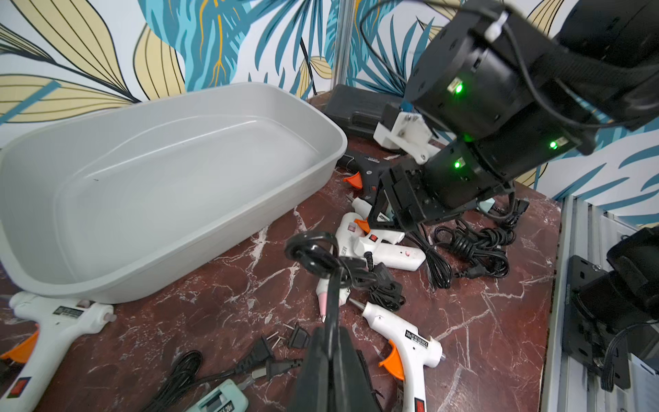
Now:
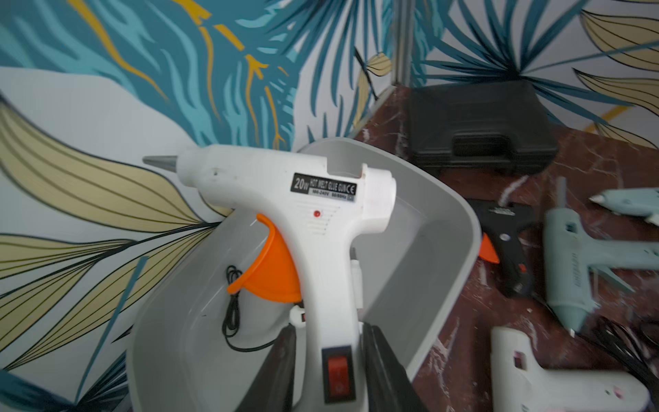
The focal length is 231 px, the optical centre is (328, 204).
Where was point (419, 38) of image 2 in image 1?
[353, 59]
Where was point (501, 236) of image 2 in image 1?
[367, 172]
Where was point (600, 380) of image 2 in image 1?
[399, 249]
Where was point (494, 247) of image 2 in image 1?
[361, 178]
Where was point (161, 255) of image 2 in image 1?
[73, 94]
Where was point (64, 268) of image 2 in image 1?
out of view
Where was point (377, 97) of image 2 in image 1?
[316, 93]
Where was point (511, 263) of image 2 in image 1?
[368, 186]
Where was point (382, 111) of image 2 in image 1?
[316, 99]
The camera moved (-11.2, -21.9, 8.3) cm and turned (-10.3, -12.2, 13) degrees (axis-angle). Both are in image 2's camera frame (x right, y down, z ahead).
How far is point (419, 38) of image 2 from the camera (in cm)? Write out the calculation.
Same point in image 1: (353, 59)
Lens distortion: small, but non-square pixels can throw off triangulation
Depth ≈ 57.3 cm
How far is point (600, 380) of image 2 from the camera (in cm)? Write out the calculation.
Same point in image 1: (399, 249)
Lens distortion: small, but non-square pixels can throw off triangulation
Depth ≈ 26.0 cm
